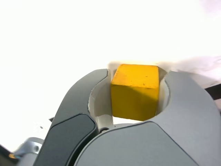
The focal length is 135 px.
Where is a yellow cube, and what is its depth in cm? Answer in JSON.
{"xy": [135, 91], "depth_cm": 10.8}
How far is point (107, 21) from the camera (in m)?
0.126
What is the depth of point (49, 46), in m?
0.158
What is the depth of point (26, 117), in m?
0.268
